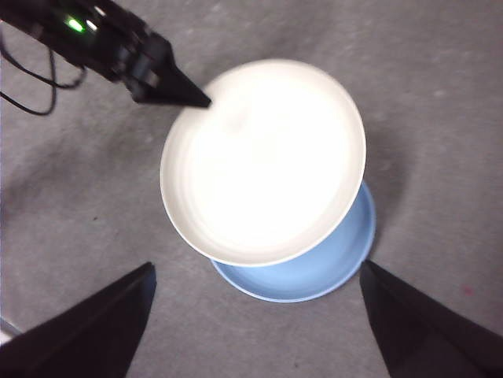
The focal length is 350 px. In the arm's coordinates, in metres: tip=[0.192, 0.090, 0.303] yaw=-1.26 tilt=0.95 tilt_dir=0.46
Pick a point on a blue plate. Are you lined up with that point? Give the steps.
Blue plate: at (314, 268)
Spot straight below the gripper: (309, 366)
Gap right in the image: about 0.013 m
Gap up in the image: about 0.095 m
Image right, in the arm's axes = (cos(yaw), sin(yaw)) = (cos(-1.26), sin(-1.26)) = (0.306, -0.952)
Image up, in the arm's axes = (-sin(yaw), cos(yaw)) = (0.952, 0.306)
Move = gap right * image right + gap up * image up = 0.013 * (0.306, -0.952) + 0.095 * (0.952, 0.306) = (0.094, 0.017) m
New position = tip + move = (0.192, 0.090) + (0.094, 0.017) = (0.286, 0.107) m
Length of the move = sqrt(0.094^2 + 0.017^2) = 0.096 m
Lined up (within 0.02 m)? 0.096 >= 0.02, so no
